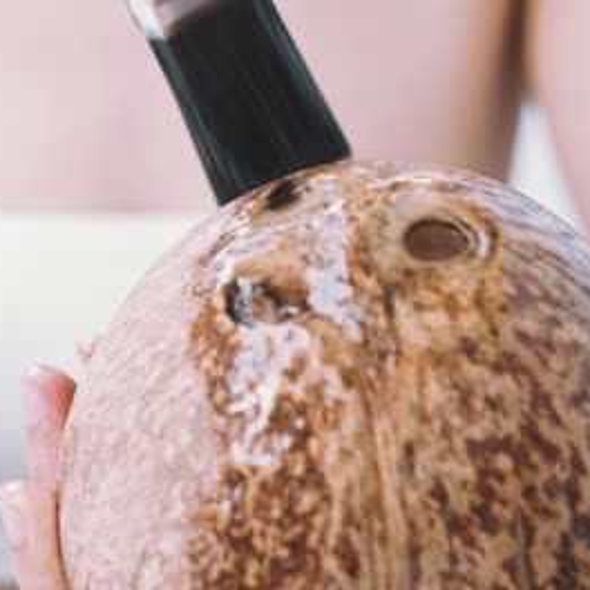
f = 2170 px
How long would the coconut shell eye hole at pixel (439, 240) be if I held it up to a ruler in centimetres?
Looks like 1.2 cm.
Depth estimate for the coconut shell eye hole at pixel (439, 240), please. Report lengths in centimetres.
Roughly 37.6 cm from the viewpoint.
